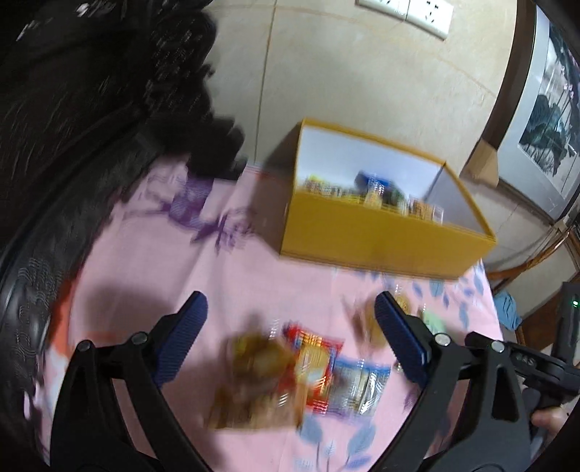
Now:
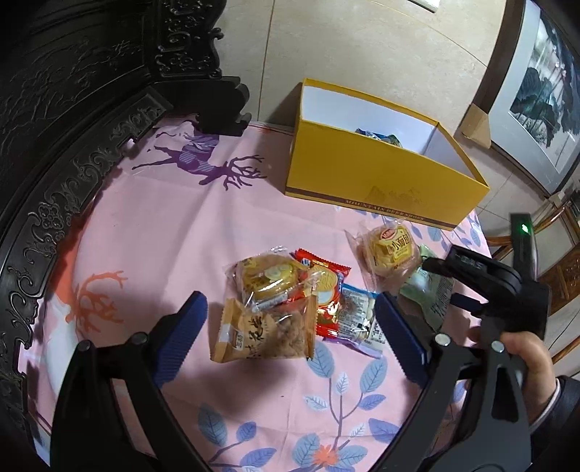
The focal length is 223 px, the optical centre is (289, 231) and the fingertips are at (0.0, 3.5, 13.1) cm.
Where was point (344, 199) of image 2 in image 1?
[341, 263]
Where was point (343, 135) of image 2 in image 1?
[339, 207]
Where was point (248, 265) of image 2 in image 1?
[238, 348]
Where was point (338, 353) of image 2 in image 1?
[327, 425]
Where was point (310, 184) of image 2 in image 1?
[306, 250]
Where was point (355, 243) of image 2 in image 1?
[351, 313]
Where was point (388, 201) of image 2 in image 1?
[388, 263]
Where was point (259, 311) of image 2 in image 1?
[248, 396]
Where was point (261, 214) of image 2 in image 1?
[253, 283]
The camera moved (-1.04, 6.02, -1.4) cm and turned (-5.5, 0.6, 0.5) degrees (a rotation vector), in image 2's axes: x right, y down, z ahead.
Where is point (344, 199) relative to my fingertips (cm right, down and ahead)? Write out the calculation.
In image 1: (341, 263)
Lens distortion: small
With the camera's turn undone = (341, 263) rotated by (5.5, -0.6, -0.5) degrees = (338, 241)
Disparity in y = 241 − 199 = 42 px
Pixels from centre = 241 − 231 = 10 px
Depth = (focal length × move down − pixels from centre × move ahead) ÷ disparity = (223 × 6.02 − 10 × (-1.4)) ÷ 42 = (1342.46 − (-14)) ÷ 42 = 1356.46 ÷ 42 = 32.3 cm
Right of the camera ≈ 8.2 cm
Down from the camera ≈ -4.7 cm
From the fingertips = (right, down, depth) − fingertips = (8.2, -4.7, 32.3) − (0.0, 3.5, 13.1) = (8.2, -8.2, 19.2) cm
Would the fingertips close on that exact spot? no
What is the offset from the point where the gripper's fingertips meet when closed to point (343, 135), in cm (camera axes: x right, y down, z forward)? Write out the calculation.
In image 1: (339, 207)
Lens distortion: too large to triangulate
Depth ≈ 23.2 cm
Right of the camera ≈ 6.2 cm
Down from the camera ≈ -10.8 cm
From the fingertips = (right, down, depth) − fingertips = (6.2, -10.8, 23.2) − (0.0, 3.5, 13.1) = (6.2, -14.3, 10.1) cm
Would the fingertips close on that exact spot? no
